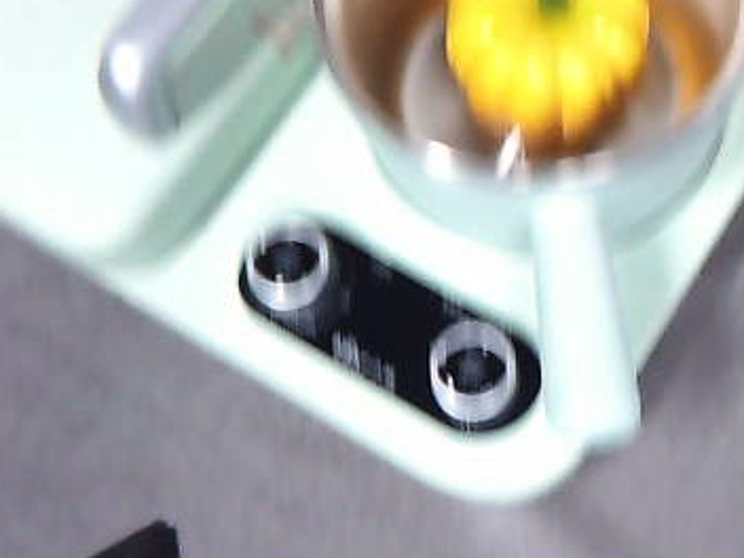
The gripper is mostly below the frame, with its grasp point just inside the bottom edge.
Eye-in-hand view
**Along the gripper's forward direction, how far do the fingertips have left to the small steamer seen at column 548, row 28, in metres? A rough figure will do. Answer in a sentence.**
Moving straight along its axis, the tool tip reaches the level of the small steamer seen at column 548, row 28 after 0.26 m.

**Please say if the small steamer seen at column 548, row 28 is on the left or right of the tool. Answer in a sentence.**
The lateral correction needed for the small steamer seen at column 548, row 28 is to the right.

